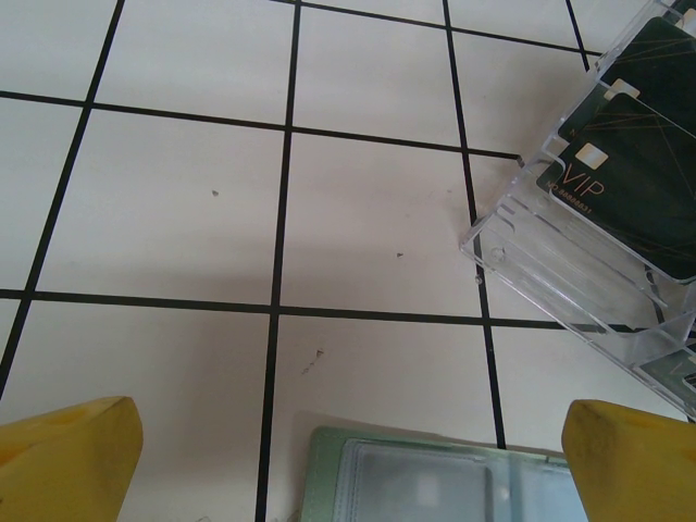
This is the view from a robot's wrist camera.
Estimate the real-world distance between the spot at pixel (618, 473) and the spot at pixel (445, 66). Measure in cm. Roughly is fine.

Best guess: 25 cm.

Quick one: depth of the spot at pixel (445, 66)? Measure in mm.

Estimated at 268 mm.

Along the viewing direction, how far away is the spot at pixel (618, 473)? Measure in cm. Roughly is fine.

The camera is 8 cm from the spot at pixel (618, 473).

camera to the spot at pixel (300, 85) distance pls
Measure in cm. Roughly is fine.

Somewhere near 24 cm.

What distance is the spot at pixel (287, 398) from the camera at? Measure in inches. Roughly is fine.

Somewhere near 7 in.

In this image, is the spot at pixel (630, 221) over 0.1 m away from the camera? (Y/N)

Y

